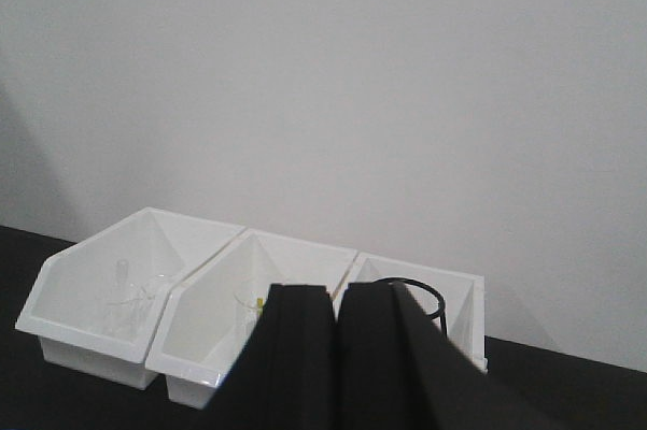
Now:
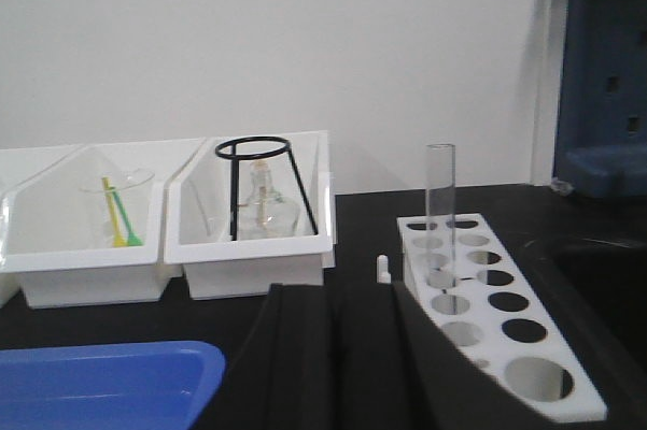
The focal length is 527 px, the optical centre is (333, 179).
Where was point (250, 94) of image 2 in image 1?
[410, 213]
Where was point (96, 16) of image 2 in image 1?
[285, 112]
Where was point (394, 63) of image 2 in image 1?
[574, 221]
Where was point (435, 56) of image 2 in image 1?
[625, 225]
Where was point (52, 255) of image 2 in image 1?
[199, 368]
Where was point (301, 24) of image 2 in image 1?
[481, 160]
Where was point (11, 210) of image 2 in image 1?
[174, 309]
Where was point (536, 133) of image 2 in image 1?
out of view
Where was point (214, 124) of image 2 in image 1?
[368, 232]
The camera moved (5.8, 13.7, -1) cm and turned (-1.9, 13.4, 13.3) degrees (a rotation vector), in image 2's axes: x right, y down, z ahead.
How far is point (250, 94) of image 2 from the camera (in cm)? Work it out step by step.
Same point in image 1: (410, 213)
Lens distortion: small
With the camera's turn undone = (410, 213) rotated by (1.9, -13.4, -13.3) degrees = (291, 191)
Parallax in y = 191 - 94 = 97 px
Pixels from centre = 191 - 179 = 12 px
Depth = (focal length * move down - pixels from centre * move ahead) / parallax = (527 * 13.7 - 12 * (-1)) / 97 = (7219.9 - (-12)) / 97 = 7231.9 / 97 = 74.6 cm
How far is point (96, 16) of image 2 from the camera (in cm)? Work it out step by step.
Same point in image 1: (285, 112)
Lens distortion: small
With the camera's turn undone = (285, 112) rotated by (1.9, -13.4, -13.3) degrees = (139, 119)
Parallax in y = 119 - 16 = 103 px
Pixels from centre = 119 - 179 = -60 px
Depth = (focal length * move down - pixels from centre * move ahead) / parallax = (527 * 13.7 - (-60) * (-1)) / 103 = (7219.9 - 60) / 103 = 7159.9 / 103 = 69.5 cm
